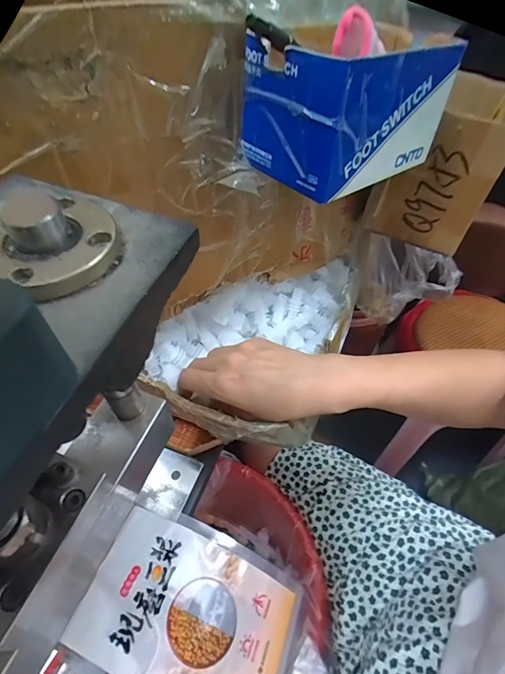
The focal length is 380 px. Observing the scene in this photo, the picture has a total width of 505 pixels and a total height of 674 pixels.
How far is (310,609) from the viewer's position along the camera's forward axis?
46.2 centimetres

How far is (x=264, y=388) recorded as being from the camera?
0.966 ft

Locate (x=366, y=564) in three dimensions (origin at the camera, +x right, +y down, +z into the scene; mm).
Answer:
(138, 276, 460)

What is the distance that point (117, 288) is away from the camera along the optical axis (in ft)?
0.447

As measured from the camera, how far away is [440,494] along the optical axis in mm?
924

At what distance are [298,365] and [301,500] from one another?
30.8cm

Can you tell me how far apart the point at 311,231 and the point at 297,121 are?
0.512 feet

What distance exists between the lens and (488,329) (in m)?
0.773

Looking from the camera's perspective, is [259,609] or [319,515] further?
[319,515]

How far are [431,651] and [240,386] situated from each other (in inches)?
11.09

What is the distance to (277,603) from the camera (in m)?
0.290

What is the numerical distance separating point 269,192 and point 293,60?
105 millimetres

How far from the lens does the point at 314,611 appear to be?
459mm

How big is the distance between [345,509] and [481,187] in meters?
0.406

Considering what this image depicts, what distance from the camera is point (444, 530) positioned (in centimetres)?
47.5

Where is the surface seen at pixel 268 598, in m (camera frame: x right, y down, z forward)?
(0.012, 0.198, 0.287)

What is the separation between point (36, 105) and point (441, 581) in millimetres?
501

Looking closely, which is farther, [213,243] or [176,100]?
[213,243]

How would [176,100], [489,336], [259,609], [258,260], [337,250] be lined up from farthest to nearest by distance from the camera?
[489,336] → [337,250] → [258,260] → [259,609] → [176,100]

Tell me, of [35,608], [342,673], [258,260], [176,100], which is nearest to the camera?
[176,100]

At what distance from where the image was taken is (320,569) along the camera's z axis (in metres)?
0.492

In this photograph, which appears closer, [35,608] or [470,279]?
[35,608]

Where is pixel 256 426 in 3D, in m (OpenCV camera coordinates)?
(0.003, 0.072, 0.304)
